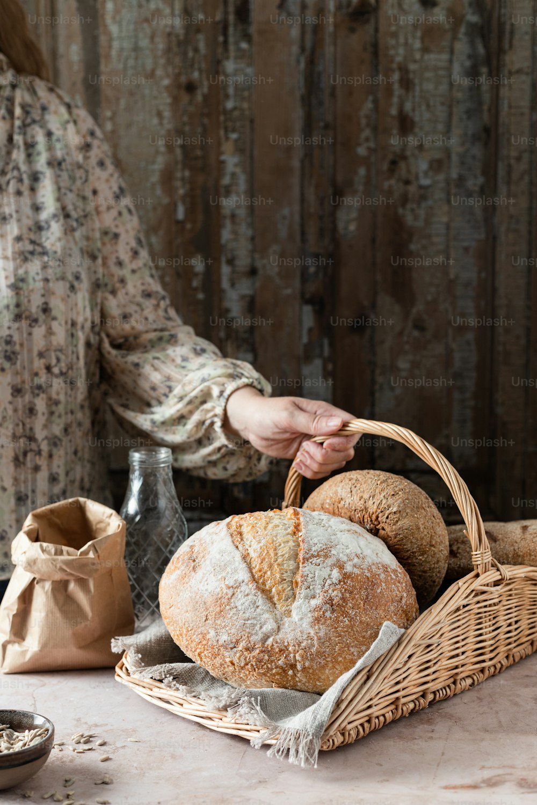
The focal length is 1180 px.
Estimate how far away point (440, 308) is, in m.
1.960
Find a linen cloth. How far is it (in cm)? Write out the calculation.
Location: (242, 701)
Opposite edges: (112, 648), (332, 708)
Size in pixels = √((332 - 112)² + (708 - 648)²) = 228 px
Real size ≈ 22.0 cm
Depth = focal length · real size / size in pixels = 1180 · 22.0 / 228 = 113.9 cm
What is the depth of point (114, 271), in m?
1.626
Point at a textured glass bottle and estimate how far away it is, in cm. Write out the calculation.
Location: (151, 526)
Opposite edges: (143, 628), (154, 447)
Size in pixels = √((154 - 143)² + (628 - 447)²) = 181 px
Real size ≈ 21.2 cm
Depth = focal length · real size / size in pixels = 1180 · 21.2 / 181 = 138.2 cm
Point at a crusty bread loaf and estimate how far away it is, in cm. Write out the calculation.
Location: (282, 599)
Opposite edges: (162, 604), (413, 592)
Size in pixels = √((413 - 162)² + (604 - 592)²) = 251 px
Real size ≈ 24.8 cm
Depth = focal length · real size / size in pixels = 1180 · 24.8 / 251 = 116.6 cm
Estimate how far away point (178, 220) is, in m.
1.951
